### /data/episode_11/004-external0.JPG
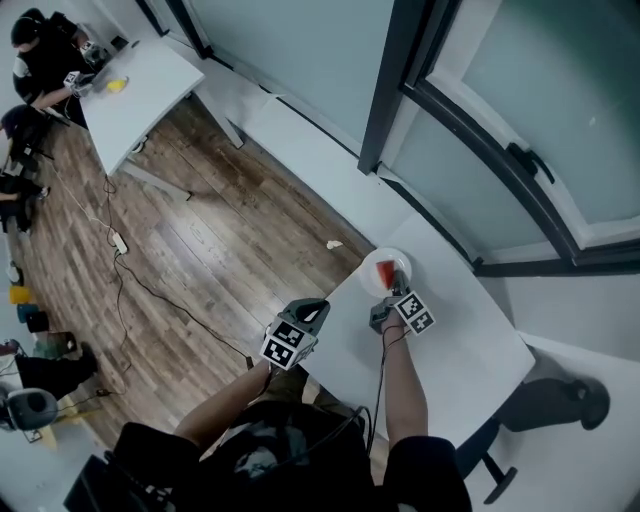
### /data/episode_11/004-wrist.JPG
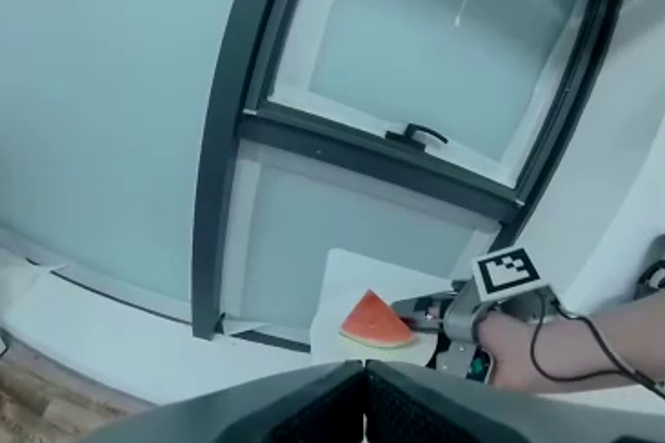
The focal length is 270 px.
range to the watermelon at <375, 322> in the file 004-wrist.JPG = 29.3 centimetres
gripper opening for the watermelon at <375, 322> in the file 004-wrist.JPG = 6.2 centimetres
